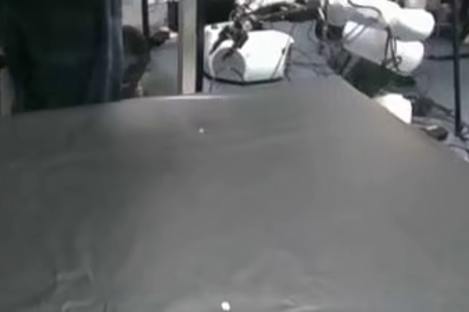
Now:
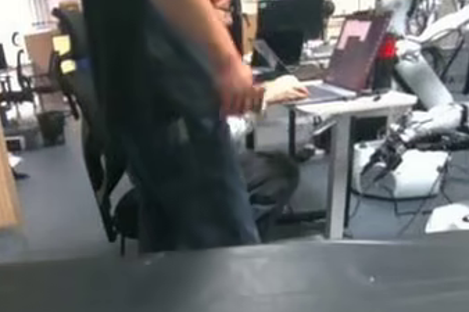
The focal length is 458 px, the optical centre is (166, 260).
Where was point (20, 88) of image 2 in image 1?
out of view
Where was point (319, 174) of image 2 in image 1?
[173, 57]
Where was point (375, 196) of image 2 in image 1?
[226, 79]
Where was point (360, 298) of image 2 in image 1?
[191, 148]
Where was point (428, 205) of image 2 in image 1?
[272, 88]
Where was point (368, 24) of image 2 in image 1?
out of view
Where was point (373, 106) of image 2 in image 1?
out of view
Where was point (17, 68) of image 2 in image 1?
out of view
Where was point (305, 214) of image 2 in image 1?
hidden
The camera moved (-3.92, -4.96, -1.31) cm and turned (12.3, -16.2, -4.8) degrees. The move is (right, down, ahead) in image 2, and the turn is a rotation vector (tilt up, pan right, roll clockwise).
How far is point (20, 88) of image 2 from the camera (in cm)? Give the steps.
Same point in image 1: out of view, so can't triangulate
Estimated depth ~ 559.9 cm
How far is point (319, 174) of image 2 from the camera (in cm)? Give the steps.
Same point in image 1: (173, 57)
Lens distortion: small
Corrected for the turn = (173, 57) rotated by (-12.3, 16.2, 4.8) degrees = (315, 166)
Disparity in y = 166 - 174 = -8 px, too small to triangulate
Estimated depth ~ 315.3 cm
